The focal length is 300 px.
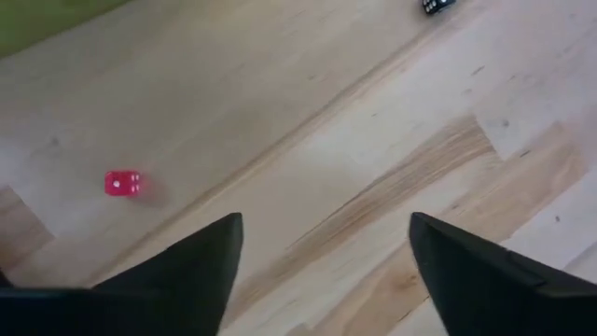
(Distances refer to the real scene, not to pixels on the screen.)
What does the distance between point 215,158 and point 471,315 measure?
14.5 centimetres

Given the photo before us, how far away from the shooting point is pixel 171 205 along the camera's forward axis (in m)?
0.176

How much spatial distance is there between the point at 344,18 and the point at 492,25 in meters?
0.097

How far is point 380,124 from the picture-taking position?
7.36 inches

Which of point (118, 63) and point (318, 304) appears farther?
point (318, 304)

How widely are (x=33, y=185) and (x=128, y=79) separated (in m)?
0.079

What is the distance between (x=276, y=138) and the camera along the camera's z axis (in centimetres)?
18.1

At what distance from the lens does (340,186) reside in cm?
18.7

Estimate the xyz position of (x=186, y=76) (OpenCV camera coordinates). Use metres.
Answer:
(-0.066, -0.054, 0.173)

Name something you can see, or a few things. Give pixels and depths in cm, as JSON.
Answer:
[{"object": "tiny red die", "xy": [122, 183], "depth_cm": 16.1}]

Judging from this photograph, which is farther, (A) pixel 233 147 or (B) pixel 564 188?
(B) pixel 564 188

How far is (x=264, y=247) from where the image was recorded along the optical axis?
184 mm

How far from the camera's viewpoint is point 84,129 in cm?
16.8

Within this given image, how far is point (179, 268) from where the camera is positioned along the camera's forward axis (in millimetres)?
66

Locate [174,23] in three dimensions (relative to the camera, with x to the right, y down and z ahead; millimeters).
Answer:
(-72, -83, 170)

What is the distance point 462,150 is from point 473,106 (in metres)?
0.029

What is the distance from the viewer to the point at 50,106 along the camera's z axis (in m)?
0.166

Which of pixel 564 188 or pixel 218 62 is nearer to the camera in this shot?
pixel 218 62
